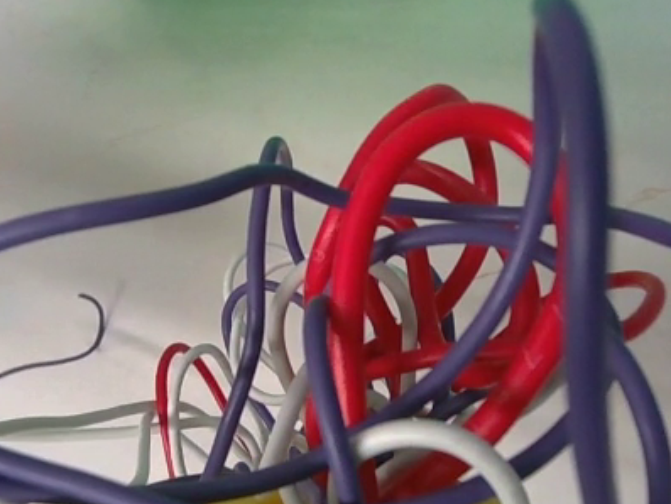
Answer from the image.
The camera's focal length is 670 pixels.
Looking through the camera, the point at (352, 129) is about 26.4cm away.
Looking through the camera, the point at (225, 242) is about 27.8cm away.
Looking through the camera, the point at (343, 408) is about 7.4cm away.
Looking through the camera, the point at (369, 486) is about 6.8cm away.
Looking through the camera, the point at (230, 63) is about 30.0cm away.
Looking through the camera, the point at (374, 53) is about 26.8cm away.
